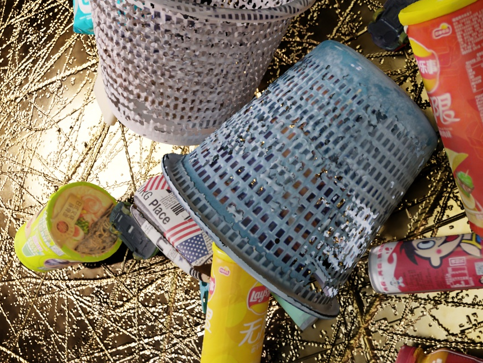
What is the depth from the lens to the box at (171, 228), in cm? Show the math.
Opposite edges: (138, 188), (209, 282)
Actual size across the view ≈ 14.5 cm
Apparent size = √((209 - 138)² + (282 - 188)²) = 118 px
Focal length ≈ 520 px
Distance = focal length × actual size / apparent size = 520 × 14.5 / 118 = 63.9 cm
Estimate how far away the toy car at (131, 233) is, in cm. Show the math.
Opposite edges: (115, 205), (149, 258)
Actual size across the view ≈ 8.5 cm
Apparent size = √((149 - 115)² + (258 - 205)²) = 63 px
Distance = focal length × actual size / apparent size = 520 × 8.5 / 63 = 70.2 cm
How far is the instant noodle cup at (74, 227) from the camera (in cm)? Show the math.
Opposite edges: (14, 240), (121, 240)
Actual size across the view ≈ 14.9 cm
Apparent size = 121 - 14 = 107 px
Distance = focal length × actual size / apparent size = 520 × 14.9 / 107 = 72.4 cm
